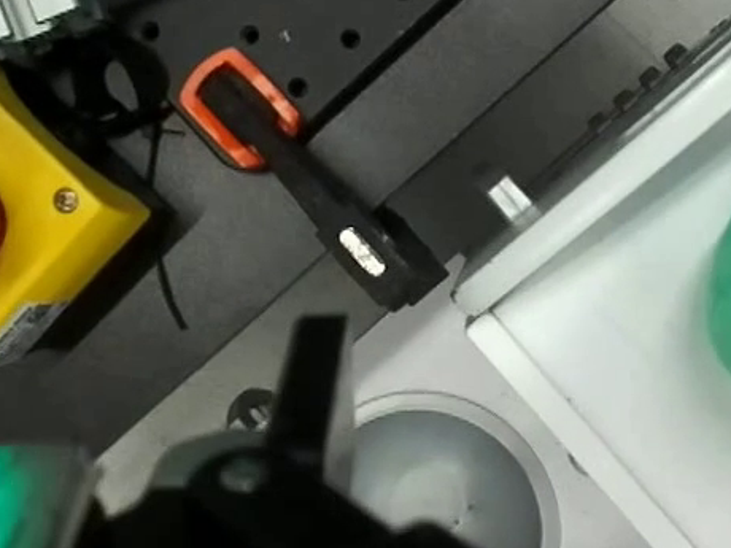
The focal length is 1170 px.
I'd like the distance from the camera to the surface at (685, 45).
Approximately 107.2 cm

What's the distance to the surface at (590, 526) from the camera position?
Approximately 69.6 cm

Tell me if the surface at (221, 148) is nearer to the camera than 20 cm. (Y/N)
N

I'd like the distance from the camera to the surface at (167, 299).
Approximately 43.7 cm

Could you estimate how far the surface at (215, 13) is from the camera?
Approximately 41.8 cm

